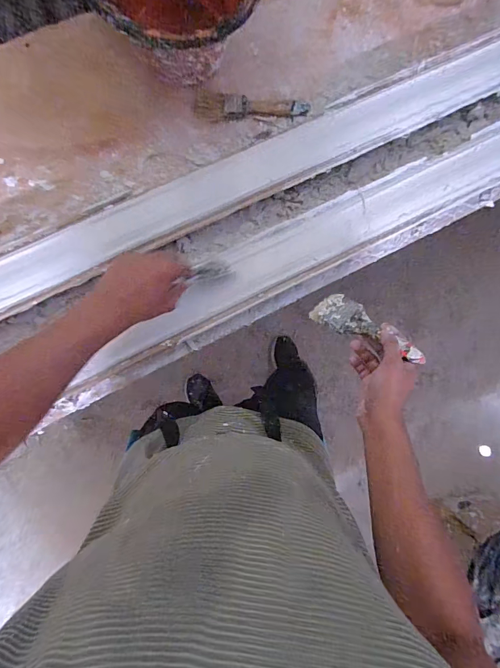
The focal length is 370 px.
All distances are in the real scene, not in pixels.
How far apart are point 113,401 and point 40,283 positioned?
88.3 cm

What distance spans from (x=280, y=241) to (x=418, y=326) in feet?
3.74

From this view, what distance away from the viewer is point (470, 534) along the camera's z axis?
129.3 centimetres

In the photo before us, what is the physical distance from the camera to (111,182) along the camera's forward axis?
632 millimetres

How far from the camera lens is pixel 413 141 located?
0.69 meters

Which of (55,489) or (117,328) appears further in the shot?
(55,489)

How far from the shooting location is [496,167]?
2.168ft

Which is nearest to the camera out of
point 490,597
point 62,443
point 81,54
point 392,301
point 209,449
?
point 209,449

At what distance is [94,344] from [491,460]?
168.1 centimetres

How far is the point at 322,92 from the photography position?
67.7 cm

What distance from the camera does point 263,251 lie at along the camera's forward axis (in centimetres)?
61.4

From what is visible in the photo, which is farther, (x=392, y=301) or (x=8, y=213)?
(x=392, y=301)

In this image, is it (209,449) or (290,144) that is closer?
(209,449)

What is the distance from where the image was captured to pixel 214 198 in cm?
59.6

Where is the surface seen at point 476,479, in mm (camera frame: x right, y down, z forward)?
(926, 594, 1514)

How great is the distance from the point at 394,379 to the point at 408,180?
0.37 m

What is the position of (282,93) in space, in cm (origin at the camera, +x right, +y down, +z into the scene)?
(5.9, -43.6, 67.1)

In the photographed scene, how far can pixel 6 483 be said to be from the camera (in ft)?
4.42

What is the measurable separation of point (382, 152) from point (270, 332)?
0.84 meters

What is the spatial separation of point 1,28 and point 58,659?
144.7 cm

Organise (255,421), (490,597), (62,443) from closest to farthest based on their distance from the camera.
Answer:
1. (255,421)
2. (490,597)
3. (62,443)

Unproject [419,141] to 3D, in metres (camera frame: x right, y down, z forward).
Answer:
(0.316, -0.358, 0.689)

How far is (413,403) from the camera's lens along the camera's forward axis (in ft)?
5.24
